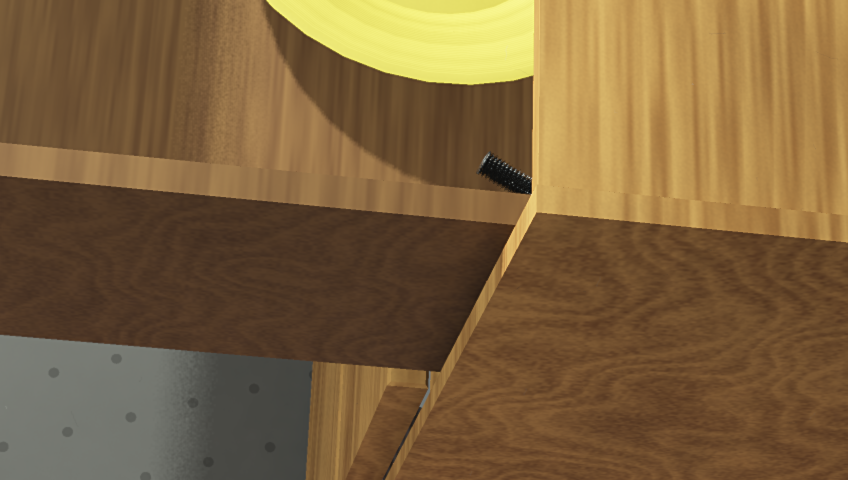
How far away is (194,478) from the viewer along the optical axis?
0.770m

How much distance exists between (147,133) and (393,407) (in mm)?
107

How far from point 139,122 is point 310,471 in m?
0.265

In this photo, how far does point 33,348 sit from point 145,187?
398 millimetres

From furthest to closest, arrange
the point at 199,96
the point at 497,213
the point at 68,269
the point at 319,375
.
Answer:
the point at 319,375, the point at 199,96, the point at 68,269, the point at 497,213

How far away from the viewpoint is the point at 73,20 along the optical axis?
1.735 ft

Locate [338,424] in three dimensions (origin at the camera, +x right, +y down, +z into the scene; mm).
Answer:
(-31, 66, 649)

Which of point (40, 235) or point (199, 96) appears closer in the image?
point (40, 235)

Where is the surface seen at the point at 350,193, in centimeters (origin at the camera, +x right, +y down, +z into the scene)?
(-1.7, -1.1, 40.9)

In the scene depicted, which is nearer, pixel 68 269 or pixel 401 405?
pixel 68 269

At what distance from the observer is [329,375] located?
0.701 metres

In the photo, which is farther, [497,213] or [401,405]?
[401,405]

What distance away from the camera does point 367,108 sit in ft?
1.748

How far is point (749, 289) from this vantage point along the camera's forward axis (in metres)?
0.413

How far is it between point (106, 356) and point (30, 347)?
0.107 feet

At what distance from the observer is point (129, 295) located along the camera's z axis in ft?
1.513

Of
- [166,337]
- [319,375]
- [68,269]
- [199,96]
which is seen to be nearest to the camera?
[68,269]

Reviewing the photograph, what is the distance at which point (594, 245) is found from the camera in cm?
39.3

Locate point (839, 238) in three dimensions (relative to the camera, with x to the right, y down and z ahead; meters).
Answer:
(0.089, 0.000, 0.387)

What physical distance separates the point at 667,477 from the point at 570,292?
155mm

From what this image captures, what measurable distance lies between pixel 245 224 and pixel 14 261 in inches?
2.56

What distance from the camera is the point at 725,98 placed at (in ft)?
1.302

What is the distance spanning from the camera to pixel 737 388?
1.563 ft
